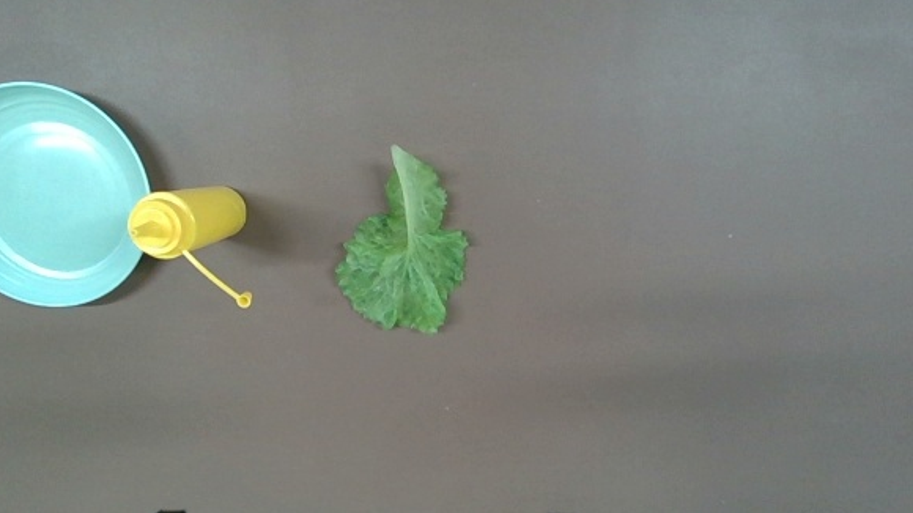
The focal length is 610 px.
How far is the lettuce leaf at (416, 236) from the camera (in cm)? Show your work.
Real size ≈ 14.0 cm
Edge pixels: (375, 321), (441, 187)
Apparent size = √((441 − 375)² + (321 − 187)²) = 149 px
Distance from the camera = focal length × real size ÷ apparent size = 610 × 14.0 ÷ 149 = 57.3 cm
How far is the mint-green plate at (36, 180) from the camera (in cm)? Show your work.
Real size ≈ 19.9 cm
Edge pixels: (23, 301), (50, 86)
Apparent size = √((50 − 23)² + (301 − 86)²) = 217 px
Distance from the camera = focal length × real size ÷ apparent size = 610 × 19.9 ÷ 217 = 55.9 cm
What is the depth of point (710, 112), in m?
0.541
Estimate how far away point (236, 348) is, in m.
0.599
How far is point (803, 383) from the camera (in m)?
0.600
